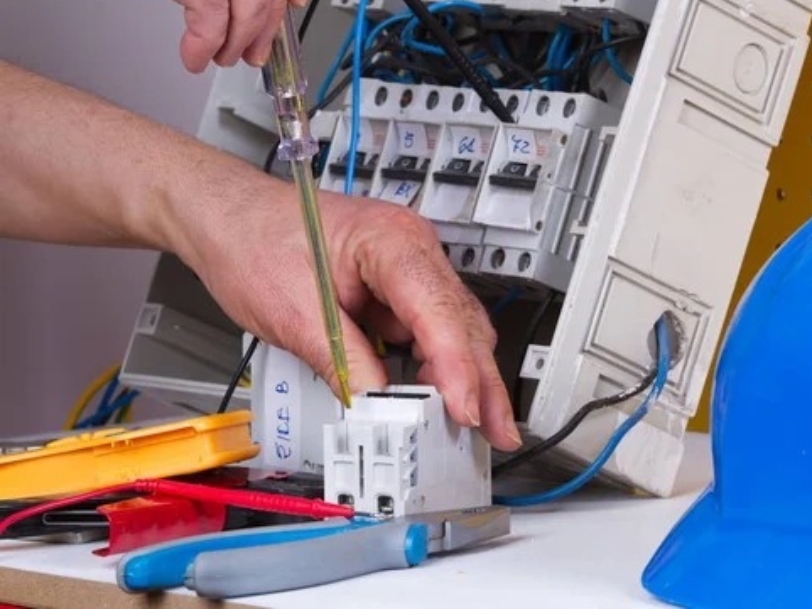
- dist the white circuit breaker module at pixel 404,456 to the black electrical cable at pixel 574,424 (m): 0.122
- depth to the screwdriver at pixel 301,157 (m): 0.894
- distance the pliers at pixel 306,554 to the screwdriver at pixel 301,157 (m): 0.163
